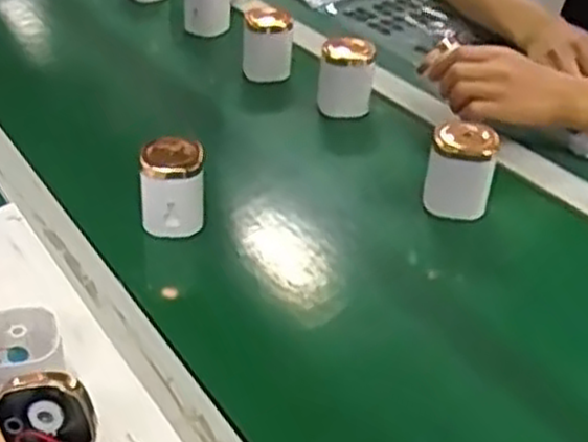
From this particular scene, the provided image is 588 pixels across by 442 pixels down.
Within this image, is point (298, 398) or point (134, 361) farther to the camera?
point (298, 398)

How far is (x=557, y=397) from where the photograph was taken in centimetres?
73.8

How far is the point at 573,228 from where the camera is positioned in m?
0.745

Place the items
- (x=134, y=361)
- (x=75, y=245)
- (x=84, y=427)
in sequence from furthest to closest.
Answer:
(x=75, y=245) > (x=134, y=361) > (x=84, y=427)

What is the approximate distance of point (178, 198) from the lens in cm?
71.5

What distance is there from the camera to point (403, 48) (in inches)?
43.61

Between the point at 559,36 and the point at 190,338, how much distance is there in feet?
1.722

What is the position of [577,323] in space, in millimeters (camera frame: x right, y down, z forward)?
(232, 84, 736)

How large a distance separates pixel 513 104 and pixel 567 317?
0.698 feet

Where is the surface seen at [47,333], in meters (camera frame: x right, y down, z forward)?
(-0.162, 0.075, 0.532)

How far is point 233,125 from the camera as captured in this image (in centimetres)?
95.5

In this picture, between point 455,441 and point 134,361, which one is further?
point 455,441

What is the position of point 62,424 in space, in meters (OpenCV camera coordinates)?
(-0.128, 0.113, 0.451)

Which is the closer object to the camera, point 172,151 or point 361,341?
point 172,151

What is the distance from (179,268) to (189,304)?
36 mm

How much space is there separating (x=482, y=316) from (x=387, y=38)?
18.79 inches

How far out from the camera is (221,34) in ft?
3.590

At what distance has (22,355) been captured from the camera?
51.7cm

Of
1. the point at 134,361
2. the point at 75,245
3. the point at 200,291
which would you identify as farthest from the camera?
the point at 200,291

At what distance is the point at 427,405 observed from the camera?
77.5 cm

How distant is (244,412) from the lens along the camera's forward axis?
0.797m

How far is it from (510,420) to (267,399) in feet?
0.698

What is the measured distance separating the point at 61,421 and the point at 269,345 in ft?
1.176
